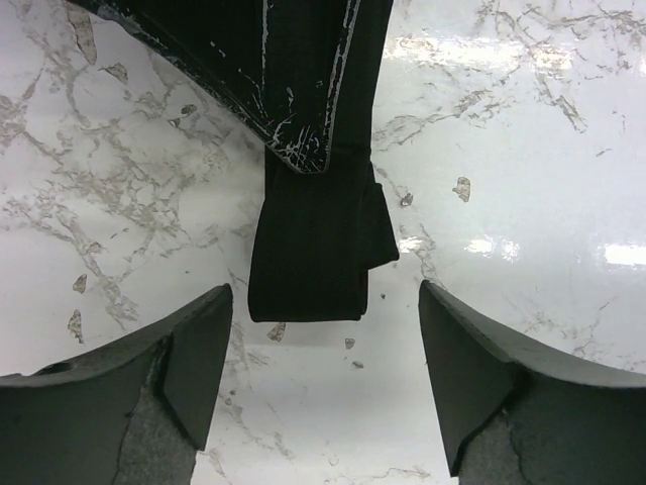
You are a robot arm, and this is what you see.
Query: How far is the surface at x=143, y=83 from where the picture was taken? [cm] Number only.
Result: 15.9
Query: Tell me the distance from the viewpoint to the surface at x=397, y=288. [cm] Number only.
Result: 18.0
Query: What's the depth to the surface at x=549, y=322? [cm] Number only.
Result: 18.6
